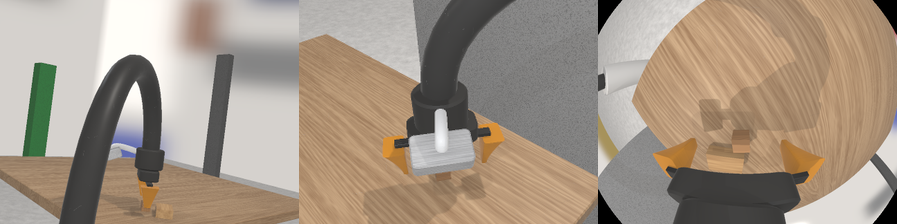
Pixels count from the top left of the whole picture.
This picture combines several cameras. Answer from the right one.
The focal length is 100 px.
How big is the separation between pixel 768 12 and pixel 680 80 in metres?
0.141

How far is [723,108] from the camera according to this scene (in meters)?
0.130

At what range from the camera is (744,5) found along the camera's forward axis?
0.255 ft

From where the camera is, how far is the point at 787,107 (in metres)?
0.130

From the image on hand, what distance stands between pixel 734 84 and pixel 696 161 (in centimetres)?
16.4

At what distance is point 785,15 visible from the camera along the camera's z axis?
0.082 metres

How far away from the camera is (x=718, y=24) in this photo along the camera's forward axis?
88 mm

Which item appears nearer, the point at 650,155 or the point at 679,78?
the point at 679,78

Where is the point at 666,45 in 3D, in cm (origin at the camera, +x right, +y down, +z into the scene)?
(-11.1, -9.1, 9.2)

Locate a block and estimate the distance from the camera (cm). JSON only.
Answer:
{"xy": [741, 141], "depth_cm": 12.3}

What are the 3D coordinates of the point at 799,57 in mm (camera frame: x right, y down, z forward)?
(63, -67, 104)

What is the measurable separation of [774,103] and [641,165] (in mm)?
577

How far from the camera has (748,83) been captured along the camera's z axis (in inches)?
4.64

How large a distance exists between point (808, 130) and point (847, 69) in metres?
0.125

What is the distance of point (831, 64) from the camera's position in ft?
0.342

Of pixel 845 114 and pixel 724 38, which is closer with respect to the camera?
pixel 724 38

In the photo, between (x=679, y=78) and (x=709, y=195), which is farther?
(x=679, y=78)

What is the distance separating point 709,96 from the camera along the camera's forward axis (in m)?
0.124
